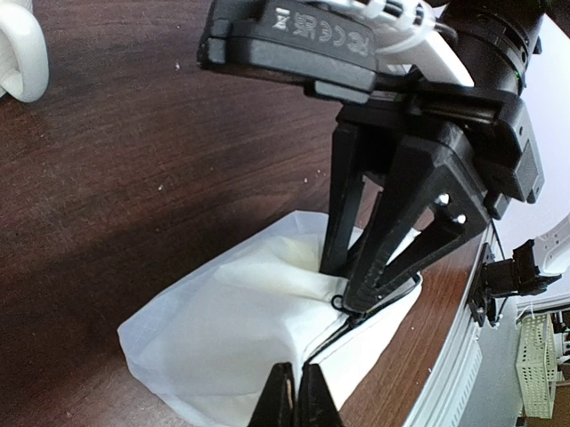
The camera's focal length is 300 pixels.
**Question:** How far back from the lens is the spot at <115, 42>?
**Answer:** The camera is 18.3 centimeters from the spot at <115, 42>.

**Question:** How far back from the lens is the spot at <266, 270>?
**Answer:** The camera is 12.9 centimeters from the spot at <266, 270>.

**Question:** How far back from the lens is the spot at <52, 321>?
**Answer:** The camera is 12.1 centimeters from the spot at <52, 321>.

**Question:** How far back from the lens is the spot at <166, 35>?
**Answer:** The camera is 21.5 centimeters from the spot at <166, 35>.

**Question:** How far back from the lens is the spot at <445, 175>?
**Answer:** The camera is 9.3 centimeters from the spot at <445, 175>.

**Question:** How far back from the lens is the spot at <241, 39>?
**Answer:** The camera is 6.5 centimeters from the spot at <241, 39>.

